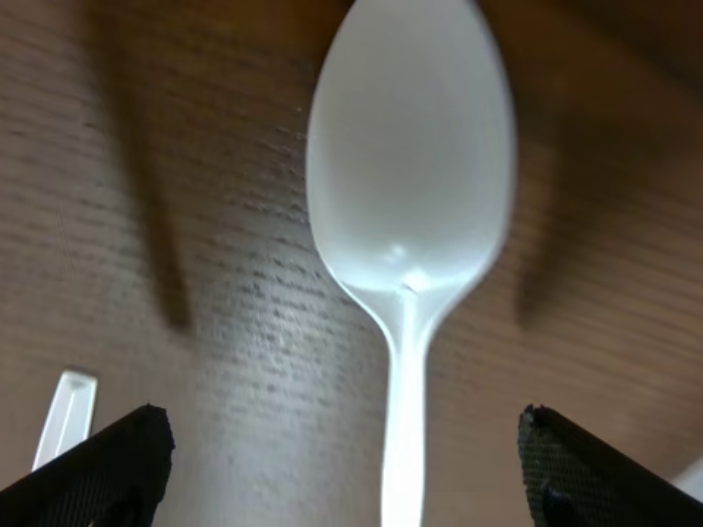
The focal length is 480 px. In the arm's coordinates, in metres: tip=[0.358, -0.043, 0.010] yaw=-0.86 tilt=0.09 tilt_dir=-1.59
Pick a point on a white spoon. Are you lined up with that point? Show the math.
White spoon: pixel (410, 136)
Going straight down, the gripper lands at: (331, 365)
Offset right in the picture ≈ 0.014 m
Offset up in the picture ≈ 0.055 m
Picture right, in the arm's axes = (cos(yaw), sin(yaw)) = (cos(-0.86), sin(-0.86)) = (0.652, -0.758)
Picture up, in the arm's axes = (-sin(yaw), cos(yaw)) = (0.758, 0.652)
Move = offset right · picture right + offset up · picture up = 0.014 · (0.652, -0.758) + 0.055 · (0.758, 0.652) = (0.051, 0.025) m
Goal = tip + move = (0.358, -0.043) + (0.051, 0.025) = (0.409, -0.018) m
Length of the move = √(0.051² + 0.025²) = 0.057 m
Lined up (within 0.02 m)? 0.057 ≥ 0.02, so no
